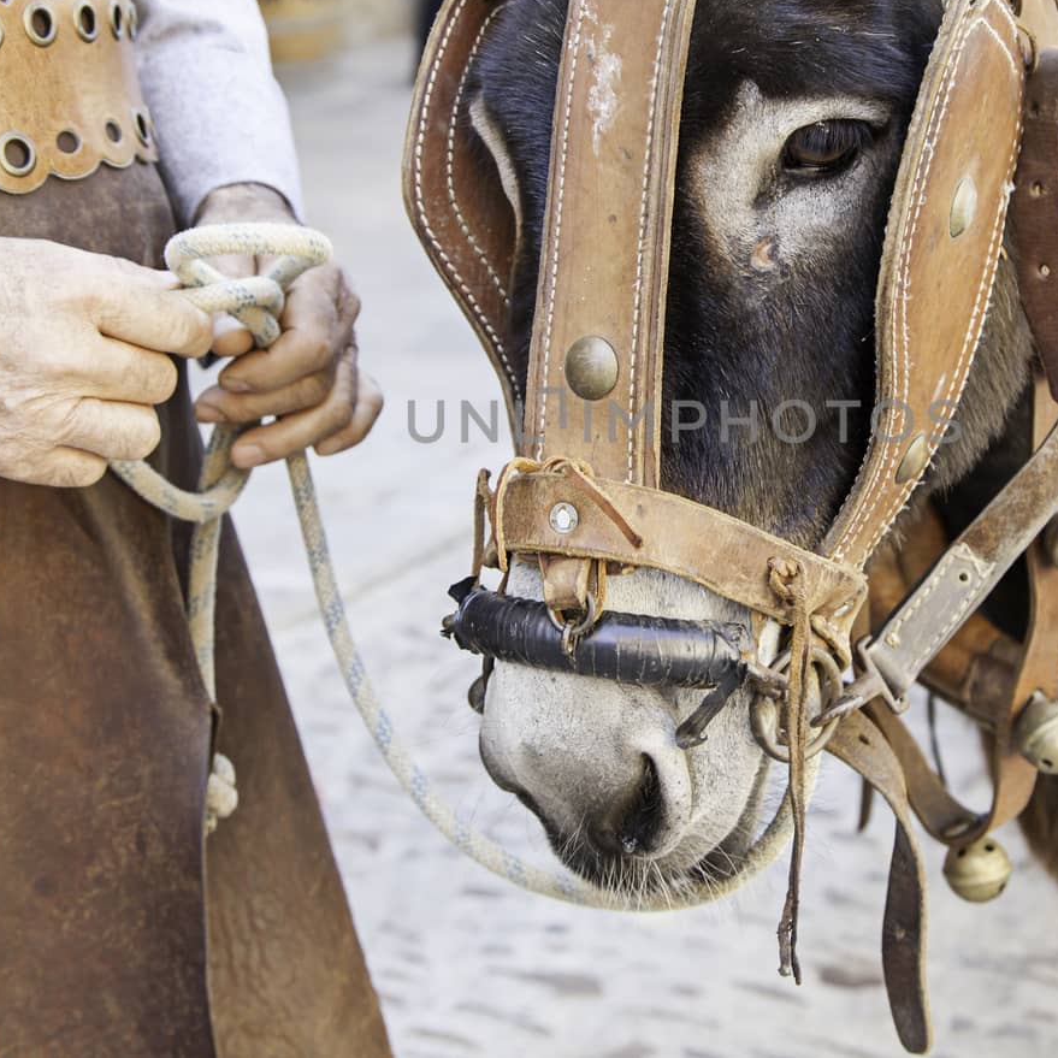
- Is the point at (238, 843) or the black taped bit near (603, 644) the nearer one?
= black taped bit near (603, 644)
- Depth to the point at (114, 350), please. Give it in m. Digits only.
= 1.18
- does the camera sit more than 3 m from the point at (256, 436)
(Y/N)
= N.
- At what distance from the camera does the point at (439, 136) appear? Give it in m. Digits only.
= 1.30
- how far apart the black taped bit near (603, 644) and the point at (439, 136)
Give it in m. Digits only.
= 0.35
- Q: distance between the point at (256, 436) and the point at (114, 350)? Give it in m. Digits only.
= 0.18
